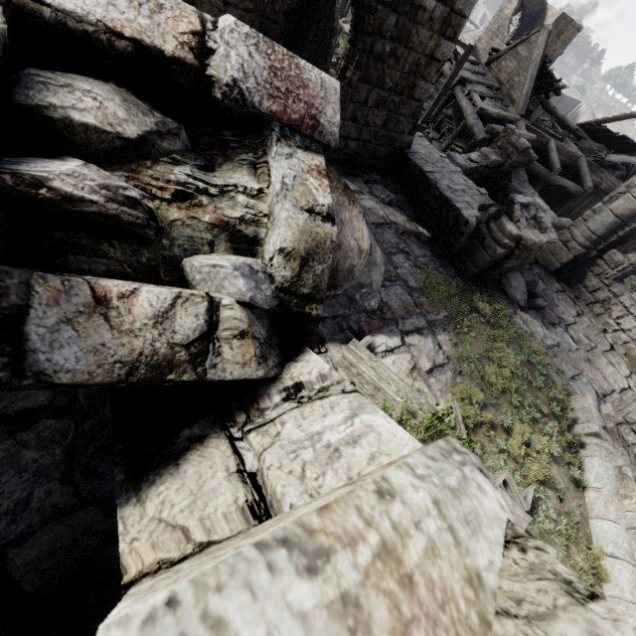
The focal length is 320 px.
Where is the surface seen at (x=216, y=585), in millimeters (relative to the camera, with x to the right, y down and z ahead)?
(-147, 386, 458)

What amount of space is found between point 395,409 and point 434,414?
2.23ft

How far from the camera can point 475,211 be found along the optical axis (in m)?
8.33

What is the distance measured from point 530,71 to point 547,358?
17.9 m

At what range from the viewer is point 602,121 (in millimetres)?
22703

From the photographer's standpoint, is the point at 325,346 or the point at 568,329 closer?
the point at 325,346

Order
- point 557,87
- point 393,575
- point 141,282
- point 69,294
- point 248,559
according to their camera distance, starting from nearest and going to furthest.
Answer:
point 248,559
point 393,575
point 69,294
point 141,282
point 557,87

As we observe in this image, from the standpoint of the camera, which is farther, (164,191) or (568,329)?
(568,329)

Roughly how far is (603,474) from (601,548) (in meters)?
1.55

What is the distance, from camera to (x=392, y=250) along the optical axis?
8.43m

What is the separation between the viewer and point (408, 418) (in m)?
5.48

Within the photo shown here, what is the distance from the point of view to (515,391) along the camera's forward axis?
7066mm

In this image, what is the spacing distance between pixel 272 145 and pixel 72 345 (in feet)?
3.29

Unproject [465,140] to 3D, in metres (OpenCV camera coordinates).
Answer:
(9.67, -11.63, 20.84)

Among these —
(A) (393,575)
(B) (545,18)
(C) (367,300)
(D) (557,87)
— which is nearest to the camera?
(A) (393,575)

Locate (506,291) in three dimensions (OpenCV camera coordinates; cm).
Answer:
(559, -78, 945)

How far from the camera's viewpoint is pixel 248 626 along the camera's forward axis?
1.40 ft

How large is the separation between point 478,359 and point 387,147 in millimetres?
7102

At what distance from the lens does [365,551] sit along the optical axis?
1.76 feet

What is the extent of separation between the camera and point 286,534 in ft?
1.76

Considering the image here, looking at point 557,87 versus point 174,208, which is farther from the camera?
point 557,87

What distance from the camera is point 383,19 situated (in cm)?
697

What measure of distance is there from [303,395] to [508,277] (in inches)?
400
